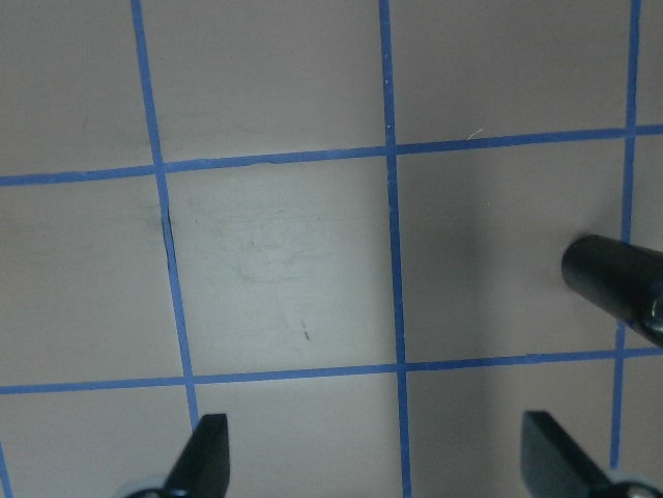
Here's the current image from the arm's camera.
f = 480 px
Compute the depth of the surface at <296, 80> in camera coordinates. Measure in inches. roughly 18.8 in
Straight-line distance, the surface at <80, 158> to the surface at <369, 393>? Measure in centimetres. roughly 40.0 cm
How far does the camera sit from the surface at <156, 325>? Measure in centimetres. roughly 53.2 cm
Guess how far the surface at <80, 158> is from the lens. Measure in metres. roughly 0.497 m
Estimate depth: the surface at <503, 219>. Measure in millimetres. roughly 503 mm
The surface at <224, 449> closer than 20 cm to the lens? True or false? true
